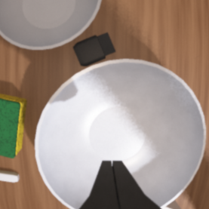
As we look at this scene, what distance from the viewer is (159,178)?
0.241 meters

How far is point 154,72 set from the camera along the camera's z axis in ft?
0.658

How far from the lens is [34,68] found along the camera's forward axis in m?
0.232

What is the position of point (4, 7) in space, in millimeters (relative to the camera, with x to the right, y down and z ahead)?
(-112, -107, 195)

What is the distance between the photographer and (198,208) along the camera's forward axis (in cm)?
29.2

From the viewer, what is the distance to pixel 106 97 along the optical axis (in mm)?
240

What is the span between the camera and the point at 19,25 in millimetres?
209

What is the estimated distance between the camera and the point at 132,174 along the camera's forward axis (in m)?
0.255

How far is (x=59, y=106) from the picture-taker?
208 millimetres

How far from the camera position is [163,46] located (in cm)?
24.2
